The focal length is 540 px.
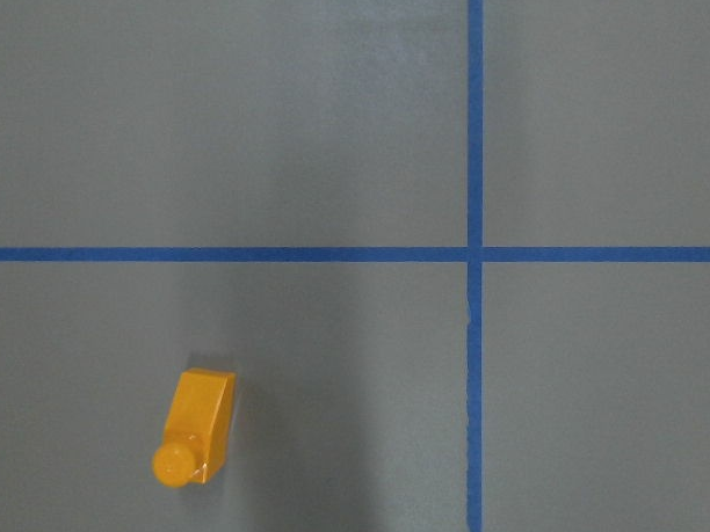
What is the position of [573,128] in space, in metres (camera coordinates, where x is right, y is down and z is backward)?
(0.145, -0.092, -0.355)

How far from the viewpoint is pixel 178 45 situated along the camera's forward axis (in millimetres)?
377

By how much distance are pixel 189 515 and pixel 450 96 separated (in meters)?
0.340

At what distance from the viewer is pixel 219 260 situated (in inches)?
14.73

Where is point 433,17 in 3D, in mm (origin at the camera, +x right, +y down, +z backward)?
(53, -169, -363)

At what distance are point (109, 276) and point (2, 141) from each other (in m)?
0.126

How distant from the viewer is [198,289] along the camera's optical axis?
0.375 meters

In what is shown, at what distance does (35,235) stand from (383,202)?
0.819 ft

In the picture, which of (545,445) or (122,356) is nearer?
(545,445)

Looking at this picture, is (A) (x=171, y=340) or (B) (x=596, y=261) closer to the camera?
(B) (x=596, y=261)

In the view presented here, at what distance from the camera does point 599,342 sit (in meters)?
0.353

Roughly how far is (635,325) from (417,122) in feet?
0.648

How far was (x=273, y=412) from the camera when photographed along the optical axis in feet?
1.215

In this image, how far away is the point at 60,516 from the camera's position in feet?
1.253

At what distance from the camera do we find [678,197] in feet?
1.145

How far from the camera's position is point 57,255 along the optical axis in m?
0.384

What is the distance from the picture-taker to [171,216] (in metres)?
0.377

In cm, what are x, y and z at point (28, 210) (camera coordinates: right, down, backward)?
(-23.4, -4.0, -38.6)

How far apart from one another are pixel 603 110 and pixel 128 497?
42.0 cm

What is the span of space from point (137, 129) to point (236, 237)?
0.343 feet
